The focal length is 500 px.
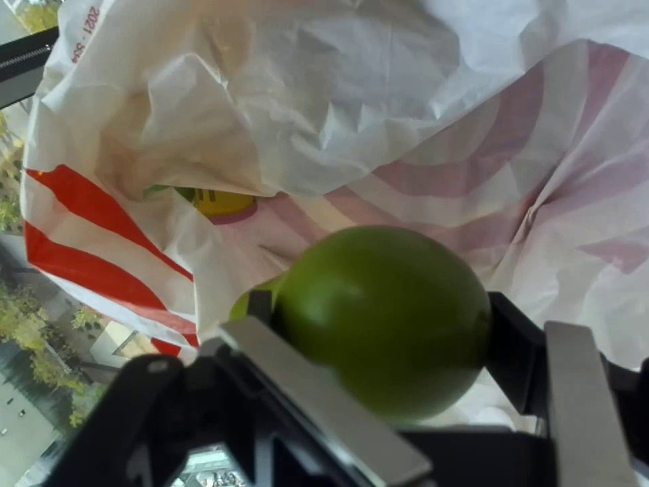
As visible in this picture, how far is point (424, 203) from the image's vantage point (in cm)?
34.2

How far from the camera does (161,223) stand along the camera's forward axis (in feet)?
0.965

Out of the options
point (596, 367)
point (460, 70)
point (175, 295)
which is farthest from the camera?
point (175, 295)

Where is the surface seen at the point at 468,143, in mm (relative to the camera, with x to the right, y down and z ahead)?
(86, -61, 309)

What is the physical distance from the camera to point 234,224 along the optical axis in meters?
0.371

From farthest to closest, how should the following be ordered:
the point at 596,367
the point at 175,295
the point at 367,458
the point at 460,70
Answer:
the point at 175,295
the point at 460,70
the point at 596,367
the point at 367,458

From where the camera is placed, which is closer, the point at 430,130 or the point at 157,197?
the point at 430,130

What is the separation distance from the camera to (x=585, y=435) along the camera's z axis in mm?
86

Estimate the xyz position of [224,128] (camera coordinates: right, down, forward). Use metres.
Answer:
(-0.058, -0.066, 0.280)

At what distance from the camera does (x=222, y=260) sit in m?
0.272

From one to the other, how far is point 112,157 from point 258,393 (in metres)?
0.232

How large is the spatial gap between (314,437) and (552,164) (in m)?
0.258

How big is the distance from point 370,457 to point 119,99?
24.7cm

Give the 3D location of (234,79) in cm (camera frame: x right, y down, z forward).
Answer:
(-4.7, -8.6, 25.7)

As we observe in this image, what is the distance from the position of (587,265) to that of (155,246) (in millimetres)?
235

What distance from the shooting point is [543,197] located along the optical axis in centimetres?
29.7

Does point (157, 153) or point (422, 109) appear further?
point (157, 153)

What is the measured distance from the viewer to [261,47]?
0.815ft

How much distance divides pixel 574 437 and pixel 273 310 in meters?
0.093

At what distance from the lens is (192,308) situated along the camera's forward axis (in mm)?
282

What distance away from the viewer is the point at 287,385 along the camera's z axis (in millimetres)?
95

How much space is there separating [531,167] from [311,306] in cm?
21.0
